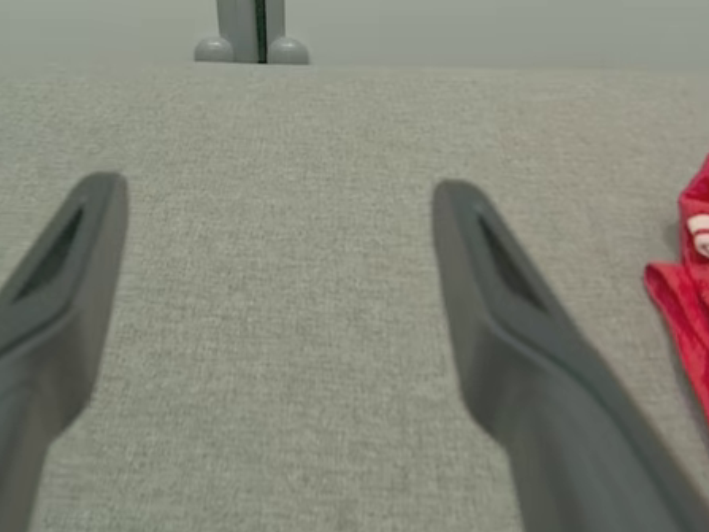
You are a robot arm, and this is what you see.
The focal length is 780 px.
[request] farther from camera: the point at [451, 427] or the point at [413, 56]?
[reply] point at [413, 56]
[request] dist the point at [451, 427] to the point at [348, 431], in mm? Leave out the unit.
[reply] 30
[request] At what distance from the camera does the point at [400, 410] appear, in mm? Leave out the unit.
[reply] 239
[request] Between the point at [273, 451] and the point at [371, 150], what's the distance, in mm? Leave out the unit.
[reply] 163
